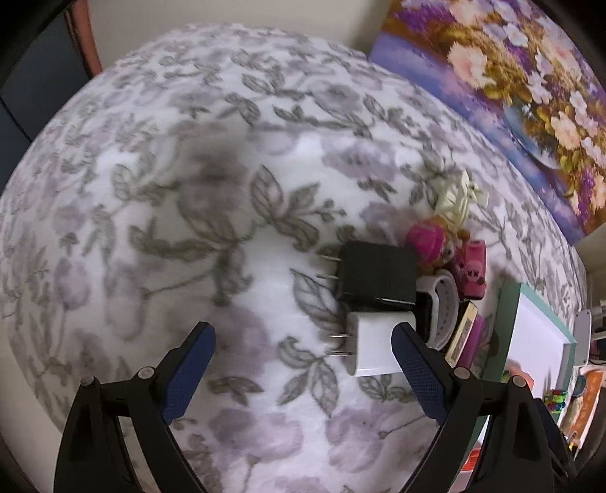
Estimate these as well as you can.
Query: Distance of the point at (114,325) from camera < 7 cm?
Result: no
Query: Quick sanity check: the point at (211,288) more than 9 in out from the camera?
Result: no
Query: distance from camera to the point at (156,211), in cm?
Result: 16.3 cm
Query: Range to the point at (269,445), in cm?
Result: 12.8 cm
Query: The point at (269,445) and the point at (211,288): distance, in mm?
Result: 124 mm
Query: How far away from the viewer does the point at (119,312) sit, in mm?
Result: 138 mm
